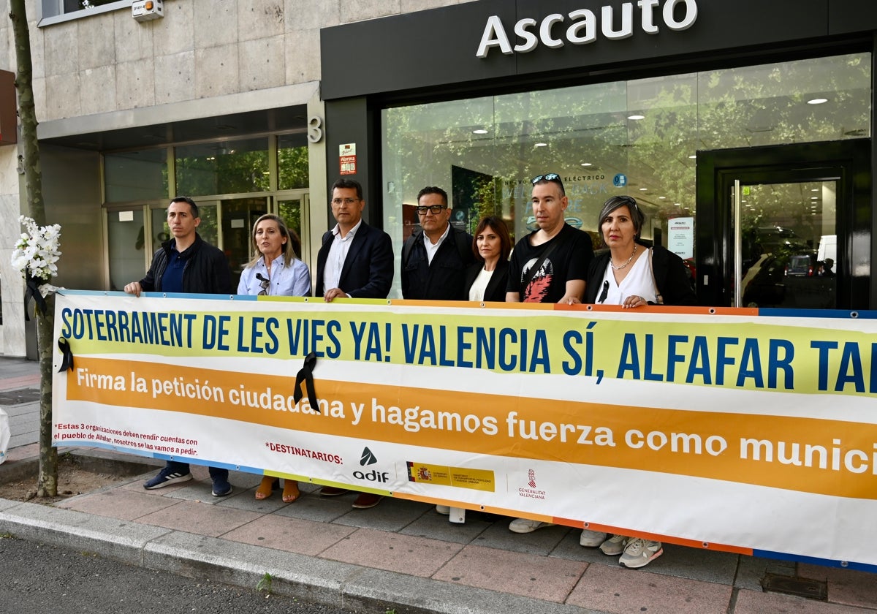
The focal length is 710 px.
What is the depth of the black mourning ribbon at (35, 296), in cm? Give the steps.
Edges: (34, 277), (35, 314)
Physical span ≈ 28.0 cm
Span in the image = sqrt((35 - 34)^2 + (314 - 277)^2) = 37 px
Depth = focal length * physical span / span in the image = 710 * 28.0 / 37 = 537.3 cm
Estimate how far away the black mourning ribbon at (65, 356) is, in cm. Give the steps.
Edges: (63, 336), (65, 371)
Physical span ≈ 27.5 cm
Span in the image = sqrt((65 - 63)^2 + (371 - 336)^2) = 35 px
Depth = focal length * physical span / span in the image = 710 * 27.5 / 35 = 557.9 cm
